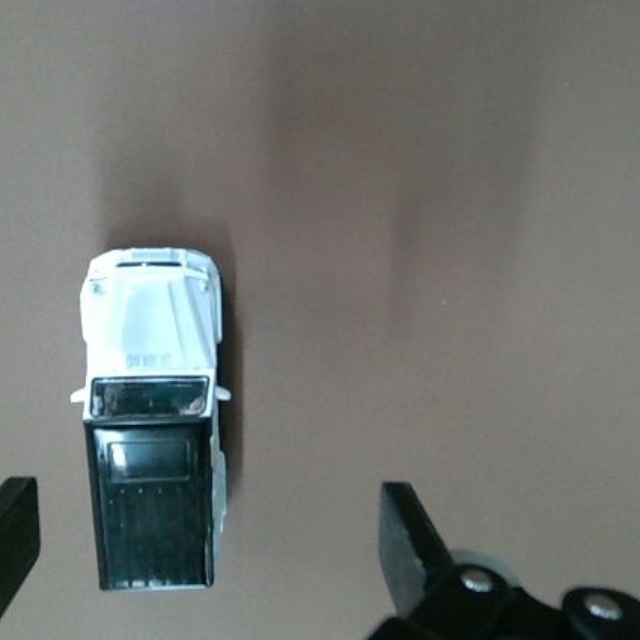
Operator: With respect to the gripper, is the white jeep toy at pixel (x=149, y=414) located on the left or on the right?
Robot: left
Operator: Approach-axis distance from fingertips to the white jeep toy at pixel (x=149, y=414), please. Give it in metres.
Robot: 0.033
